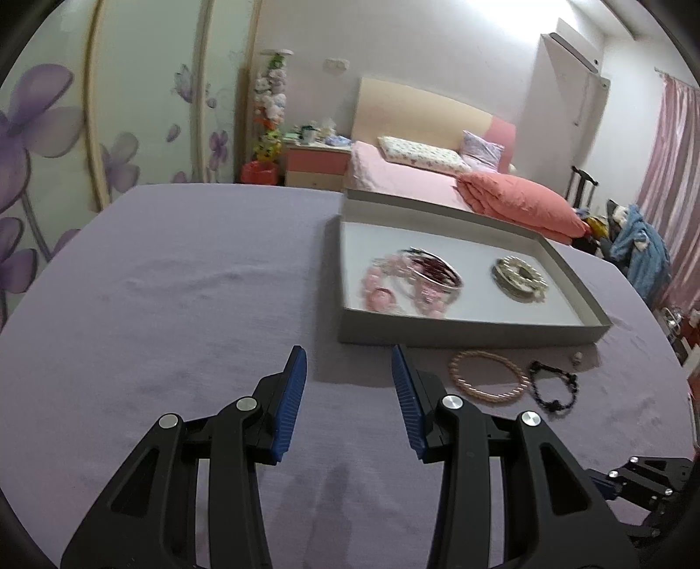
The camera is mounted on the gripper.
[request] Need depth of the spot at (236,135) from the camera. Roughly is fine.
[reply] 168 centimetres
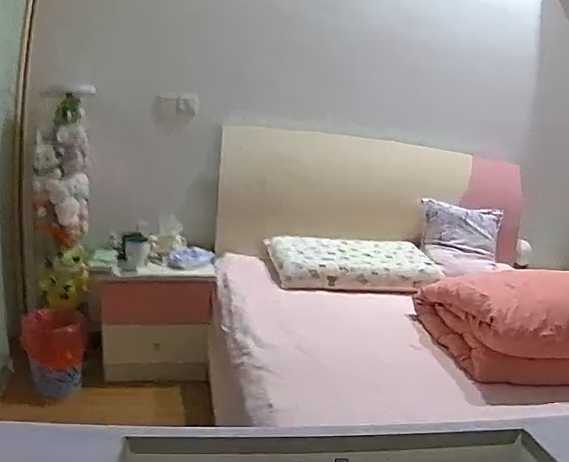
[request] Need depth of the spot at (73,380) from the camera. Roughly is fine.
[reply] 182 centimetres
